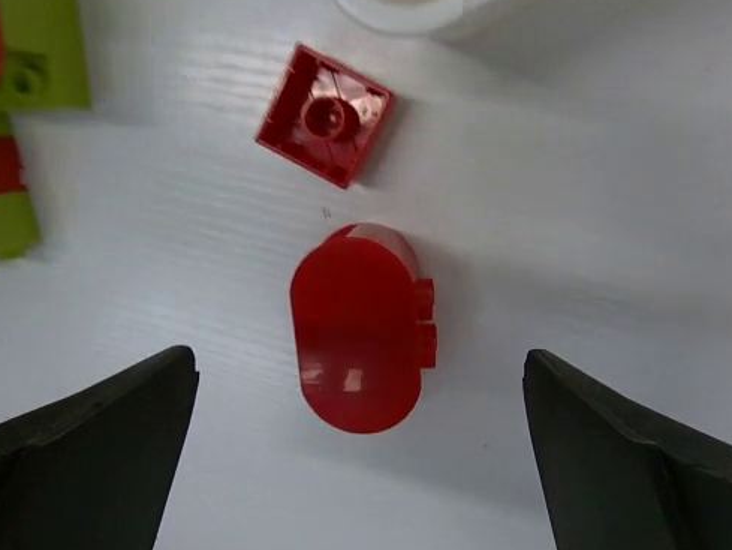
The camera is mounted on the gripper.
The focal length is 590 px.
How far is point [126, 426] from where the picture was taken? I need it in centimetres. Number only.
11.0
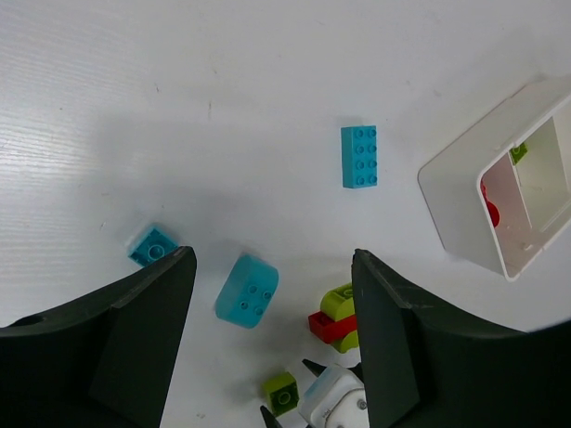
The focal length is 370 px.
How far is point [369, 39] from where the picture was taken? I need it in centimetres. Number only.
38.3
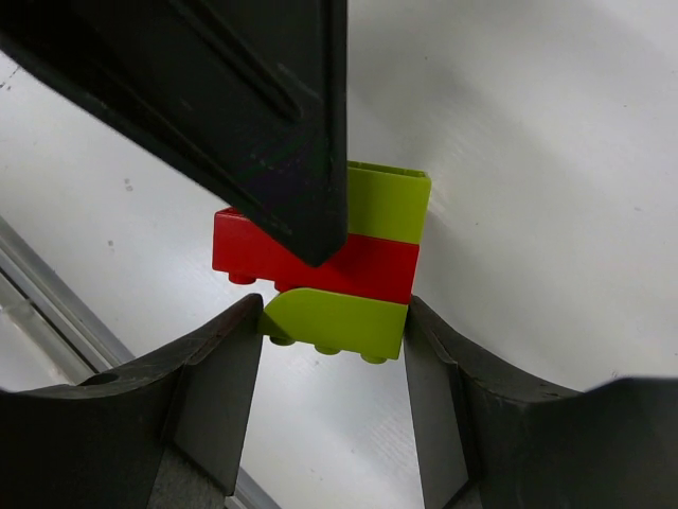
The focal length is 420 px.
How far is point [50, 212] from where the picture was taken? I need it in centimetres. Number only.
28.2
